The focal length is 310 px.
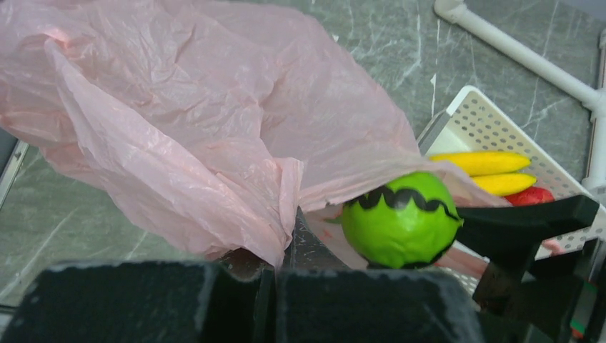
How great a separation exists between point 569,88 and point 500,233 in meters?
0.53

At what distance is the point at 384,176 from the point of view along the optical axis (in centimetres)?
20.5

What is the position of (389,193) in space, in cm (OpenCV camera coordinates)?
(5.8, 1.3, 20.4)

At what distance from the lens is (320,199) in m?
0.19

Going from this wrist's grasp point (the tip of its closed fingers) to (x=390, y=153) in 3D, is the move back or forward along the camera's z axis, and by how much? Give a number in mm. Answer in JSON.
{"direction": "forward", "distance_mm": 70}

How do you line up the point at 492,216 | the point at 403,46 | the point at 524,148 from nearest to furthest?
the point at 492,216 < the point at 524,148 < the point at 403,46

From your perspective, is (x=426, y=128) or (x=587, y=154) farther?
(x=587, y=154)

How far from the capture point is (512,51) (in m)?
0.54

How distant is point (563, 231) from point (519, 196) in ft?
0.98

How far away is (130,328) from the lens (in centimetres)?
3.0

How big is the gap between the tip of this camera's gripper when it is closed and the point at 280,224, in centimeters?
3.7

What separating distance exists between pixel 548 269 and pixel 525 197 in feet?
0.94

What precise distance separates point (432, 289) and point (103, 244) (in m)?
0.39

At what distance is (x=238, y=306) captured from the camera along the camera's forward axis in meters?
0.05

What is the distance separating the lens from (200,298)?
0.105 feet

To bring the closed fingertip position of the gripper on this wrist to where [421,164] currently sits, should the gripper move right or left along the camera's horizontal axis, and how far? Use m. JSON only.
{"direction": "right", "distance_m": 0.091}

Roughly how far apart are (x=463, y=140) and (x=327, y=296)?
0.52 metres

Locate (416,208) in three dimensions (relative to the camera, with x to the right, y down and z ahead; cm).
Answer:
(7.4, 2.2, 19.8)

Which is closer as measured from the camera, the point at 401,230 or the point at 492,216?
the point at 401,230

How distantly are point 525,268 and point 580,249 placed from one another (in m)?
0.03

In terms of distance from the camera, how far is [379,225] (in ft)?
0.67

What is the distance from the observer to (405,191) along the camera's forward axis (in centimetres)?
20.2

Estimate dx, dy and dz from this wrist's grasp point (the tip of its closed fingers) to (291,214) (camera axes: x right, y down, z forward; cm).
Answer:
(0.2, -0.1, -2.6)

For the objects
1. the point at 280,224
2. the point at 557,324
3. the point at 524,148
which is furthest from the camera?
the point at 524,148

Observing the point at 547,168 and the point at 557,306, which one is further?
the point at 547,168

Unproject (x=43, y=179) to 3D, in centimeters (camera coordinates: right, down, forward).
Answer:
(-28.7, 0.7, 33.8)

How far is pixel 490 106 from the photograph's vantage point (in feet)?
1.35
